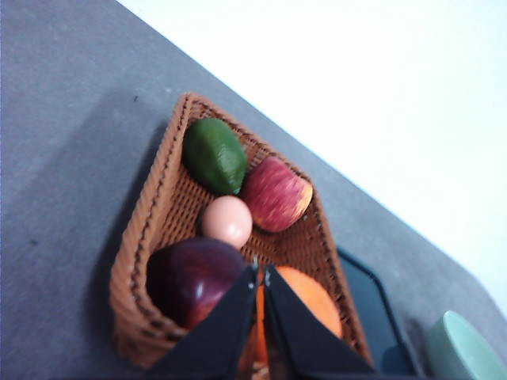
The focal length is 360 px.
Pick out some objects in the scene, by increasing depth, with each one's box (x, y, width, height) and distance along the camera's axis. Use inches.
1. red apple: [147, 238, 99, 91]; 7.8 in
2. orange fruit: [256, 266, 86, 97]; 10.1 in
3. pink egg: [202, 196, 51, 53]; 11.6 in
4. brown wicker basket: [110, 93, 261, 274]; 12.2 in
5. green avocado: [183, 118, 64, 77]; 13.7 in
6. red apple: [240, 156, 73, 76]; 13.9 in
7. dark blue tray: [337, 248, 85, 127]; 16.6 in
8. light green bowl: [426, 311, 81, 69]; 16.8 in

